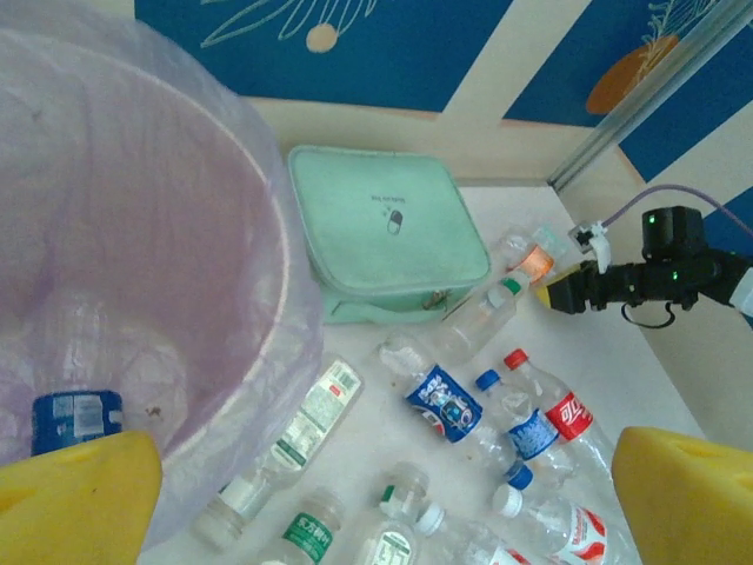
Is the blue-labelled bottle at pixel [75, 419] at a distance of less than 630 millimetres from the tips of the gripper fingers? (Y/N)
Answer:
Y
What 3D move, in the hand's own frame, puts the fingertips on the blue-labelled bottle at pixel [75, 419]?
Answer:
left: 252 millimetres, then down: 194 millimetres, then forward: 220 millimetres
